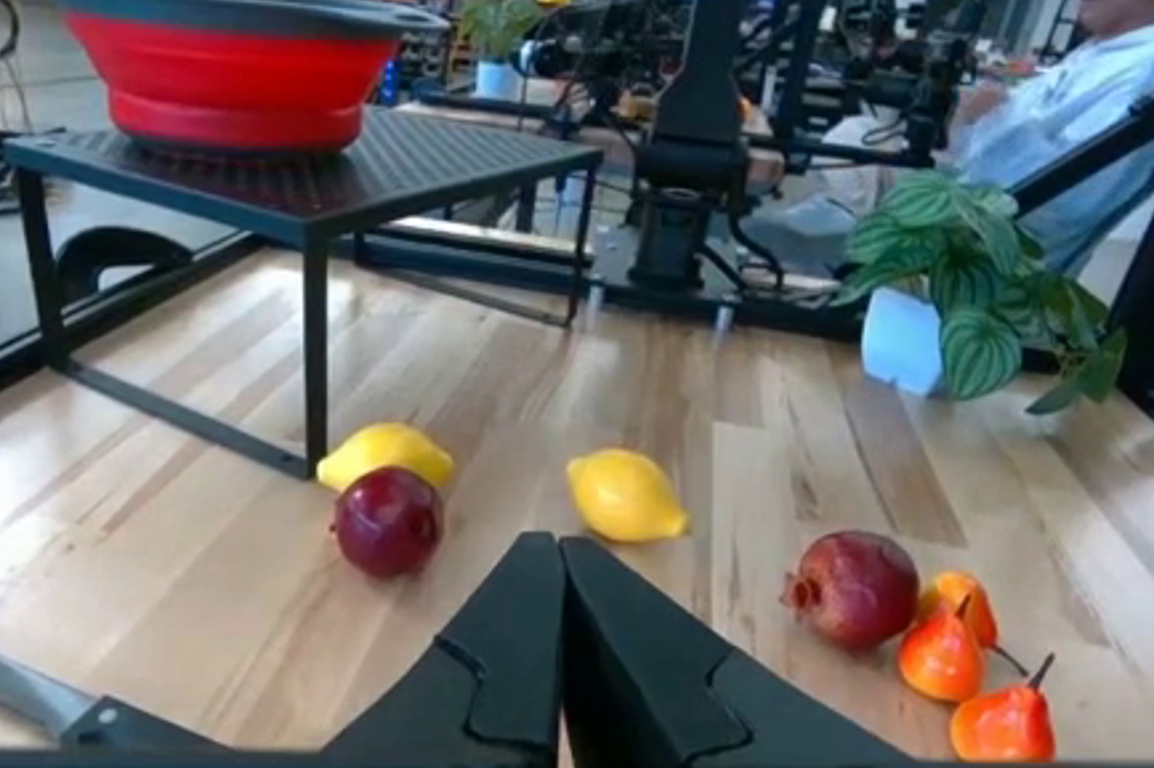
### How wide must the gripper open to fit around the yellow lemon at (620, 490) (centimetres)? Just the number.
4.6

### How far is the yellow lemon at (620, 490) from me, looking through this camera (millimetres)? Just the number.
413

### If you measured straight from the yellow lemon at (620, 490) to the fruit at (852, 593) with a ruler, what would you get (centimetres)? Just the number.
11.2

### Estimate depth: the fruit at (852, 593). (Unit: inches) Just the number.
14.0

